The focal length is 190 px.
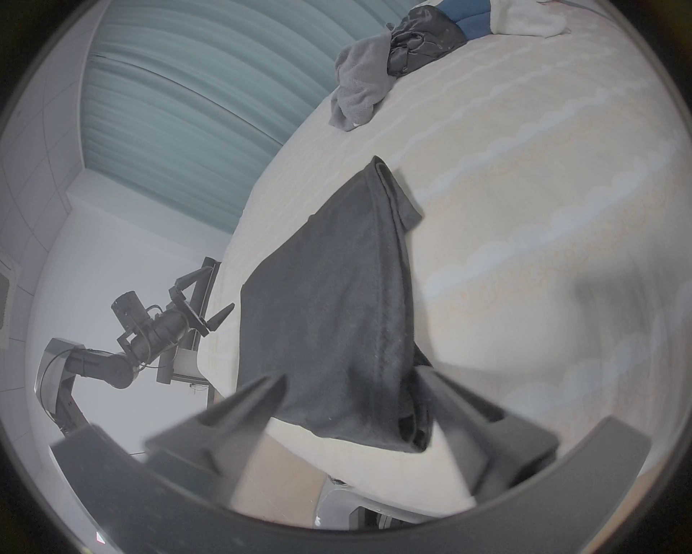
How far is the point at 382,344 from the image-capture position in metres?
0.11

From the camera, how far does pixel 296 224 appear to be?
313 millimetres

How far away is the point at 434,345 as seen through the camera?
9.8 centimetres

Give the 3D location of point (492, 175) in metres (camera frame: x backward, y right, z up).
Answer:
(-0.099, 0.102, 0.071)

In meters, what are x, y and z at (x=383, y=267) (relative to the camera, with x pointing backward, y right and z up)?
(-0.130, 0.026, 0.007)

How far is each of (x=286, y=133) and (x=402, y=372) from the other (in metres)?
1.80

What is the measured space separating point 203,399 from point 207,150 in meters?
2.90

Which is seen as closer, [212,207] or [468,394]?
[468,394]

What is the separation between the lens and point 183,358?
165.5 cm

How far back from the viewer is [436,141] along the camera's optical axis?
14.4 cm

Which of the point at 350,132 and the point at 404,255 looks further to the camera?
the point at 350,132

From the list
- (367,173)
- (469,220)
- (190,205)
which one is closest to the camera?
(469,220)

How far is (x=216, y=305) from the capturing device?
27.17 inches

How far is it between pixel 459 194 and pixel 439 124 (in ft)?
0.34

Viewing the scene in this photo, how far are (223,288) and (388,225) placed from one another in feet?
2.45

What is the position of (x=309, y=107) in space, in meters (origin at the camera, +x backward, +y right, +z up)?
(-1.096, -0.274, 1.284)

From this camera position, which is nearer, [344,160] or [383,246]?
[383,246]

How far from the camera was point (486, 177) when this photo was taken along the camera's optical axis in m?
0.10

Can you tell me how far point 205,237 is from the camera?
2119mm

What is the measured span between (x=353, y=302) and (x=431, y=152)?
15.6 cm

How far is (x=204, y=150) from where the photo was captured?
128.0 cm

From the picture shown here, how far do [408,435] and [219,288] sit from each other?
914 millimetres

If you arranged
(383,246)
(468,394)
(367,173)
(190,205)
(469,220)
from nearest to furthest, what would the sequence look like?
(468,394) → (469,220) → (383,246) → (367,173) → (190,205)
